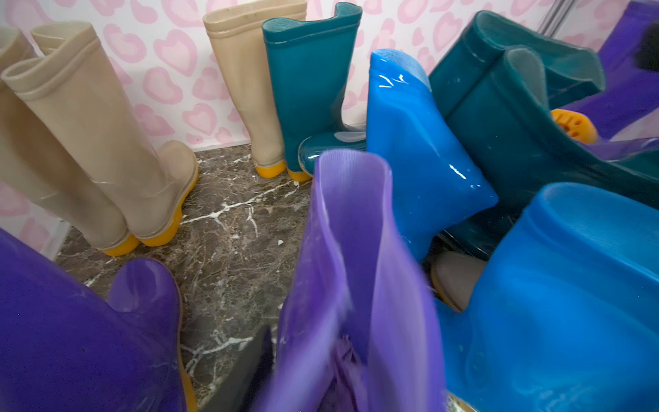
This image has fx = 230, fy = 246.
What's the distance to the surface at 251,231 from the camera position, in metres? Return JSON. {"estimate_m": 0.428}
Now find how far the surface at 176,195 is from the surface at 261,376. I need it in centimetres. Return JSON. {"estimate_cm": 43.8}
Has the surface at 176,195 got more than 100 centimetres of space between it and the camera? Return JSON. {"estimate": false}
